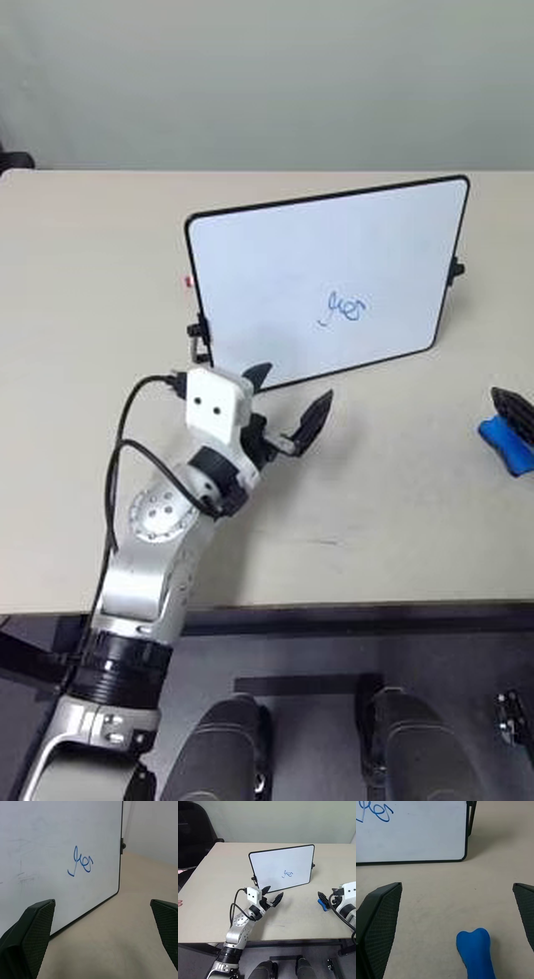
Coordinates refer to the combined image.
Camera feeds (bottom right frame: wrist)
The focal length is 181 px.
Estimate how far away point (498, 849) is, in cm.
31.5
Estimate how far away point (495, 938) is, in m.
0.193
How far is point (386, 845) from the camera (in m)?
0.274
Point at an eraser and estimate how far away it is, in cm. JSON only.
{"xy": [476, 951], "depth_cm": 16.7}
